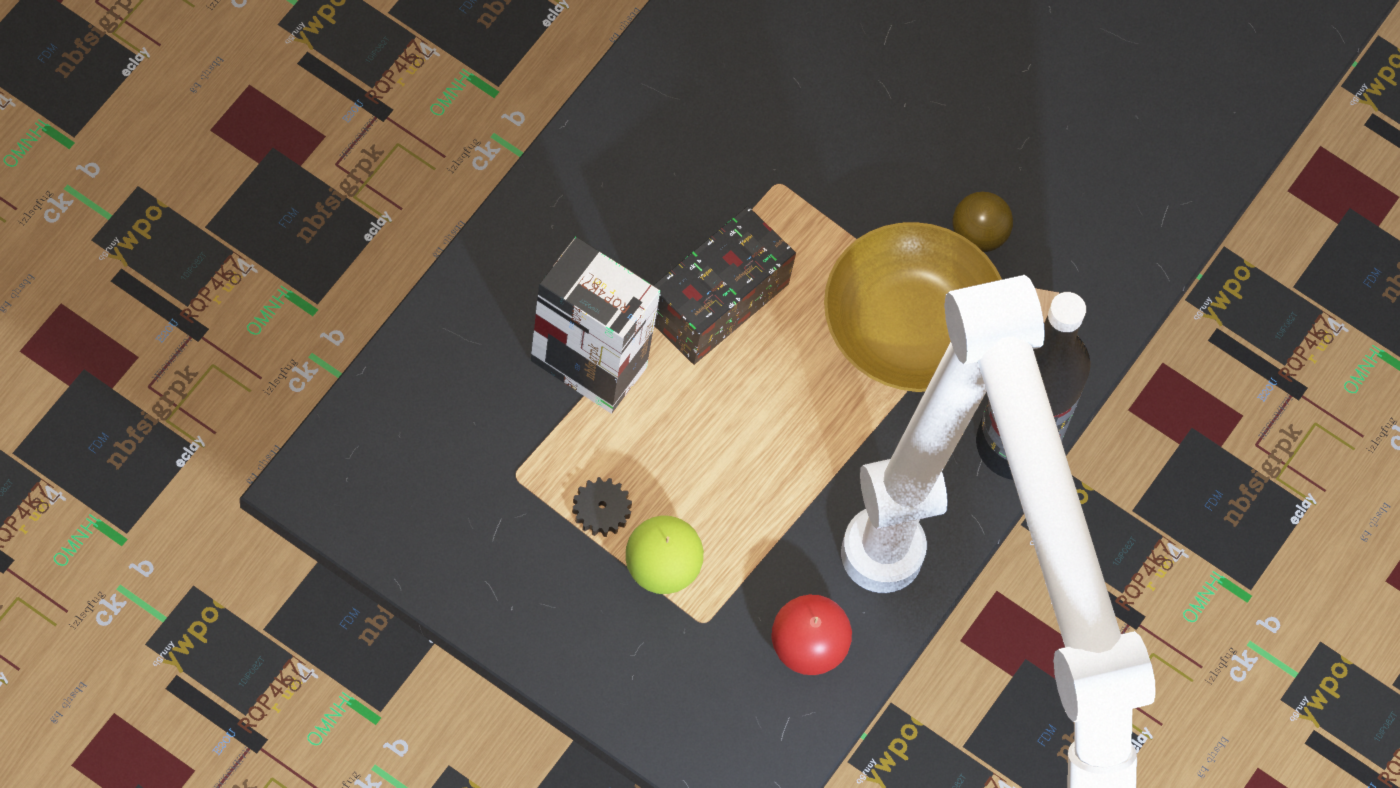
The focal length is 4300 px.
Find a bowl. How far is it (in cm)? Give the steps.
Pixel: (900, 299)
Edge pixels: (853, 365), (946, 229)
Apparent size = √((946 − 853)² + (365 − 229)²) = 165 px
Physical size ≈ 16.1 cm
Depth = focal length × physical size / apparent size = 4300 × 16.1 / 165 = 419.6 cm
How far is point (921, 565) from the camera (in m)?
3.889
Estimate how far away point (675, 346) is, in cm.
397.2
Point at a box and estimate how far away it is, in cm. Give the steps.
Pixel: (722, 284)
Edge pixels: (663, 333), (778, 235)
Apparent size = √((778 − 663)² + (333 − 235)²) = 151 px
Physical size ≈ 13.9 cm
Depth = focal length × physical size / apparent size = 4300 × 13.9 / 151 = 395.8 cm
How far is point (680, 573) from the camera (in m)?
3.830
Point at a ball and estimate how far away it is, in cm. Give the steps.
Pixel: (983, 220)
Edge pixels: (959, 202), (1008, 236)
Apparent size = √((1008 − 959)² + (236 − 202)²) = 60 px
Physical size ≈ 5.6 cm
Depth = focal length × physical size / apparent size = 4300 × 5.6 / 60 = 401.3 cm
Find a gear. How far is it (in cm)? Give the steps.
Pixel: (597, 514)
Edge pixels: (575, 504), (628, 509)
Apparent size = √((628 − 575)² + (509 − 504)²) = 53 px
Physical size ≈ 4.8 cm
Depth = focal length × physical size / apparent size = 4300 × 4.8 / 53 = 389.4 cm
